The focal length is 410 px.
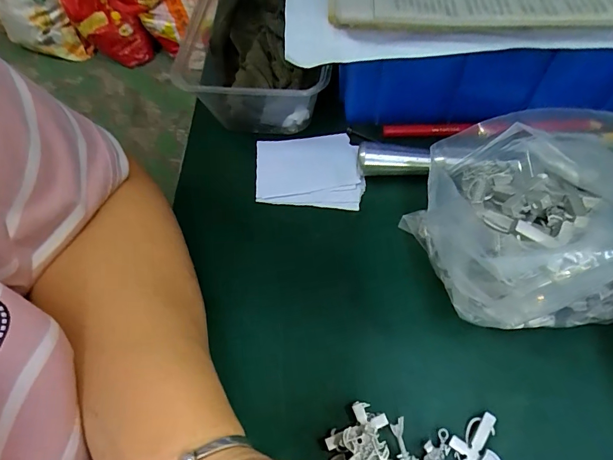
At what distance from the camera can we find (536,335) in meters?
0.239

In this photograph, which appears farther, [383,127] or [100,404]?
[383,127]

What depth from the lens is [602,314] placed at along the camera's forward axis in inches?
9.01

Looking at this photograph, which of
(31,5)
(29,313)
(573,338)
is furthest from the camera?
(31,5)

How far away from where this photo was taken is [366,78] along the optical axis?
0.265m

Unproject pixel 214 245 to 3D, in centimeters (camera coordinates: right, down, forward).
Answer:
(-6.7, 1.1, 29.9)

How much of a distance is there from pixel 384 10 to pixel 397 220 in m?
0.130

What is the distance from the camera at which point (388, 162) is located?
290 mm

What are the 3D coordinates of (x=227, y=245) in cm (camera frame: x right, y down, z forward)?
(-5.7, 1.1, 29.8)

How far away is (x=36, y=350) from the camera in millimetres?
163

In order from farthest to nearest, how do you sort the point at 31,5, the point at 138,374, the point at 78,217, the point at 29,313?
the point at 31,5
the point at 78,217
the point at 138,374
the point at 29,313

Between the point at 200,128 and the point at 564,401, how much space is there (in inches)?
11.76

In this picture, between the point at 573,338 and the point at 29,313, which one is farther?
the point at 573,338

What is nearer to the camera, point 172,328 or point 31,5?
point 172,328

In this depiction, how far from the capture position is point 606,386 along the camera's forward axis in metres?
0.227

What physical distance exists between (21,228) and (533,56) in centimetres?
30.4

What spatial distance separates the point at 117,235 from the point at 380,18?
0.622 ft

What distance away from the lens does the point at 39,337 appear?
16.4 centimetres

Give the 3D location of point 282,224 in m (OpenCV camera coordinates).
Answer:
(-0.017, -0.004, 0.297)

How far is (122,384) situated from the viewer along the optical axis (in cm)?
17.9

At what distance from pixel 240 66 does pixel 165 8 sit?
2377 millimetres

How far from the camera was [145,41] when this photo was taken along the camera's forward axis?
212.1cm

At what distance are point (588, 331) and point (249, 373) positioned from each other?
0.201 meters
